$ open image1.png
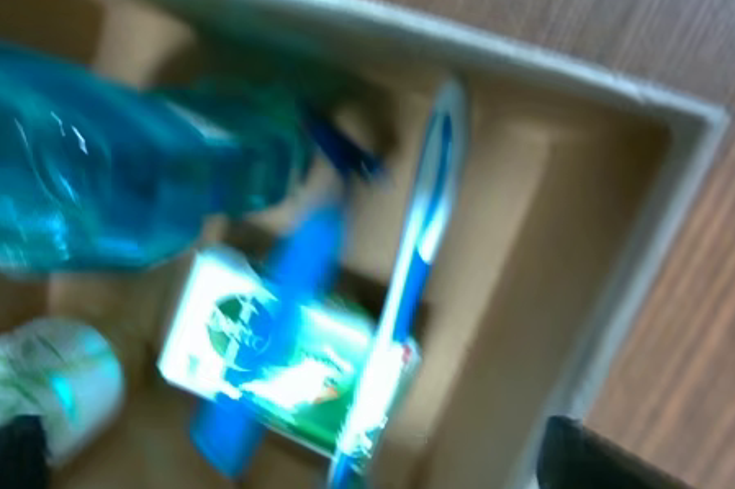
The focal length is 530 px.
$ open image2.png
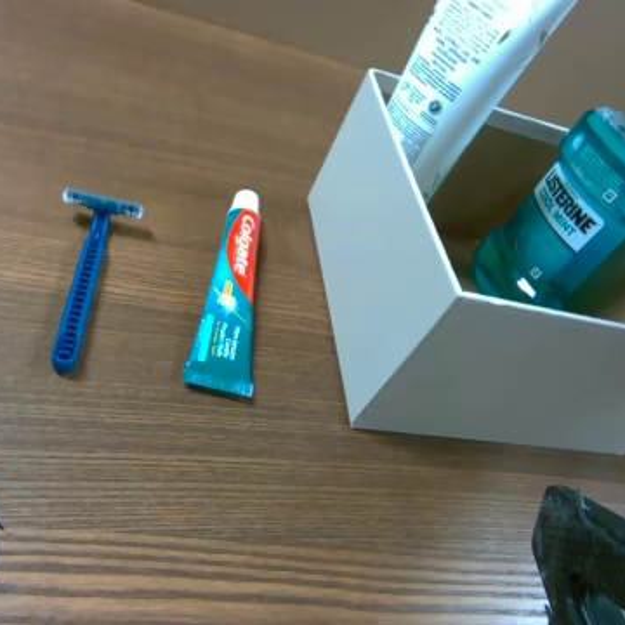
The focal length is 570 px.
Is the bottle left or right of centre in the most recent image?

right

